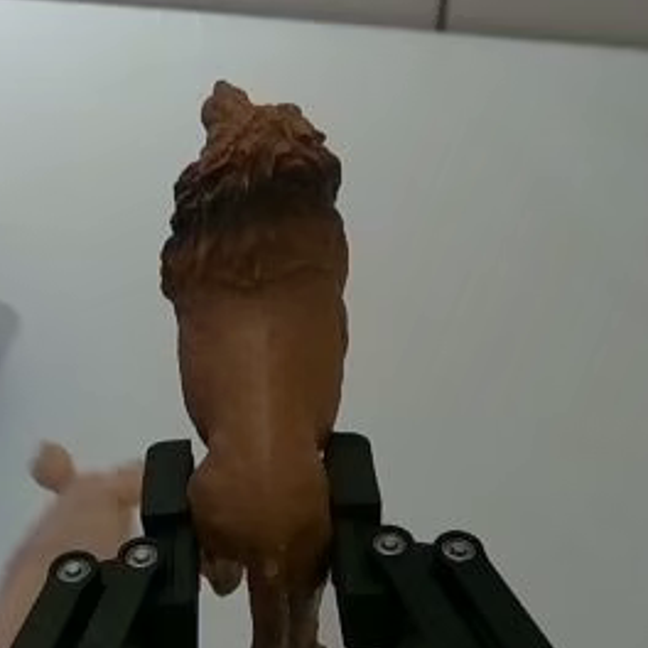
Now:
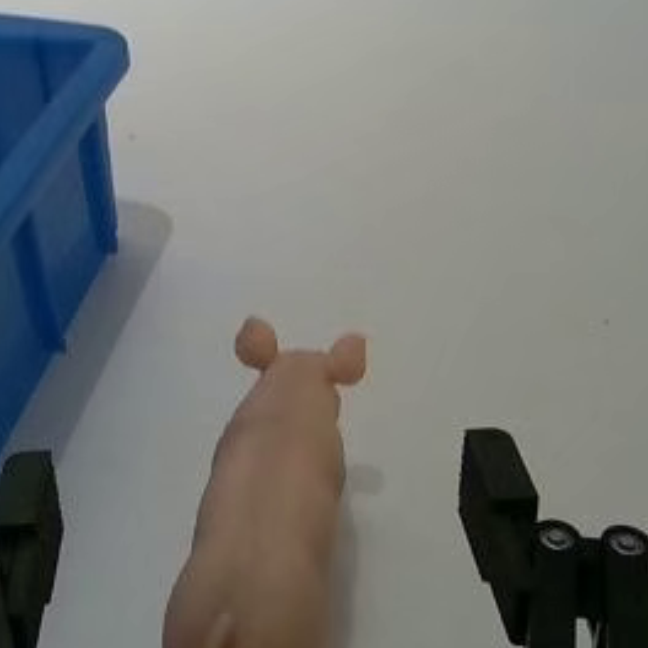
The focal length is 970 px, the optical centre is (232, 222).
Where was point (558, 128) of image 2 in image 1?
[400, 220]
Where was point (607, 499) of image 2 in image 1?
hidden
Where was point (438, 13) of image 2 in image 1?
[302, 98]
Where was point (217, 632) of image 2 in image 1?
out of view
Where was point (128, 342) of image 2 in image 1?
out of view
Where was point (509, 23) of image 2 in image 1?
[368, 109]
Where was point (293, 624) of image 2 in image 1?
out of view
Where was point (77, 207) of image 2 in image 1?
out of view
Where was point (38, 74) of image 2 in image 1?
out of view
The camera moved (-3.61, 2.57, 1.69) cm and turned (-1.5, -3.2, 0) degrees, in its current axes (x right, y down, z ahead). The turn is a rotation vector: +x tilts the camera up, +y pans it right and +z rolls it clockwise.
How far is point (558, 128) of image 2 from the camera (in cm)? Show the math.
In image 1: (400, 220)
Lens distortion: small
With the camera's turn undone = (400, 220) rotated by (1.5, 3.2, 0) degrees = (456, 194)
Shift in x = 456 - 558 = -102 px
Pixels from centre = 456 - 232 = 224 px
Depth = (focal length * move right - pixels from centre * move ahead) / shift = (970 * (-3.61) - 224 * 1.69) / (-102) = (-3501.7 - 378.56) / (-102) = -3880.26 / (-102) = 38.0 cm
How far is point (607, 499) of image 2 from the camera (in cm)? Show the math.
In image 1: hidden, so can't triangulate
Depth ~ 24.3 cm
